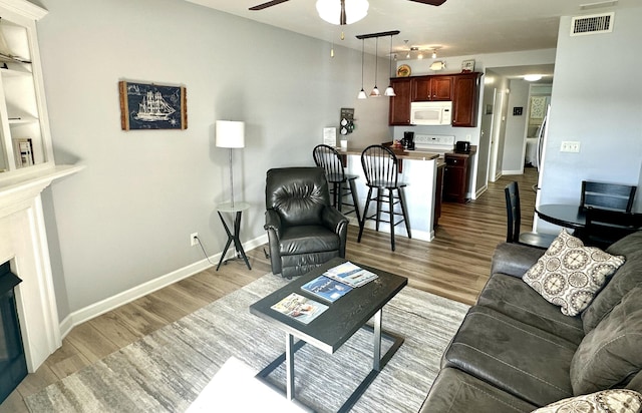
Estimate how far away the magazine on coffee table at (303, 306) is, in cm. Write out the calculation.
Edge pixels: (270, 308), (328, 306)
Actual span ≈ 31.1 cm
Span in pixels = √((328 - 270)² + (308 - 306)²) = 58 px
Focal length ≈ 370 px
Distance = focal length × actual span / span in pixels = 370 × 31.1 / 58 = 198.4 cm
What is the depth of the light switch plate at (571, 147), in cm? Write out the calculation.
Edge pixels: (560, 146), (580, 147)
Actual span ≈ 20.8 cm
Span in pixels = √((580 - 560)² + (147 - 146)²) = 20 px
Distance = focal length × actual span / span in pixels = 370 × 20.8 / 20 = 384.8 cm
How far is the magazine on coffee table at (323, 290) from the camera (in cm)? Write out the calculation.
Edge pixels: (301, 286), (352, 289)
Actual span ≈ 30.9 cm
Span in pixels = √((352 - 301)² + (289 - 286)²) = 51 px
Distance = focal length × actual span / span in pixels = 370 × 30.9 / 51 = 224.2 cm
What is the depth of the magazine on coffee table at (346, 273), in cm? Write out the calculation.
Edge pixels: (322, 274), (377, 277)
Actual span ≈ 36.1 cm
Span in pixels = √((377 - 322)² + (277 - 274)²) = 55 px
Distance = focal length × actual span / span in pixels = 370 × 36.1 / 55 = 242.9 cm
